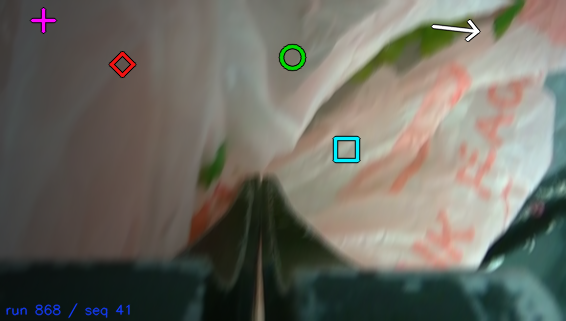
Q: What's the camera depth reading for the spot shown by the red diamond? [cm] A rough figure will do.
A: 16 centimeters
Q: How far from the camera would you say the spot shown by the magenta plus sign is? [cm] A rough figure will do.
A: 15 centimeters
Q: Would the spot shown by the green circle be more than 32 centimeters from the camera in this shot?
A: no
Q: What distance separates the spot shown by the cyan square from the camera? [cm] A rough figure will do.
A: 17 centimeters
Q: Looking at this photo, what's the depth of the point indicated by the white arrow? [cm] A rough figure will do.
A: 17 centimeters
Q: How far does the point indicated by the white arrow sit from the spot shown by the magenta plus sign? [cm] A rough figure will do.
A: 17 centimeters
